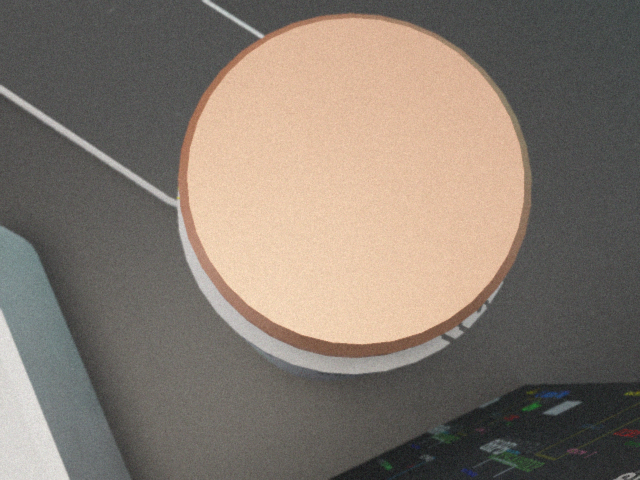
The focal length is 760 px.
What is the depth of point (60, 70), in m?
0.30
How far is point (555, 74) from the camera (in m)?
0.32
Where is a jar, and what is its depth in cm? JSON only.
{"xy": [352, 194], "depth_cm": 14.4}
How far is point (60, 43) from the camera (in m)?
0.30
